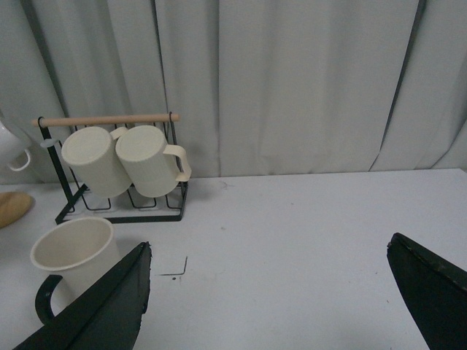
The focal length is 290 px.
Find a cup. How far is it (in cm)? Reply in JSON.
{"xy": [144, 153], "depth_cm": 42.6}
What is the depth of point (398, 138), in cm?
59.3
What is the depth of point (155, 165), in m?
0.439
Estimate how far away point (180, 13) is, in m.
0.447
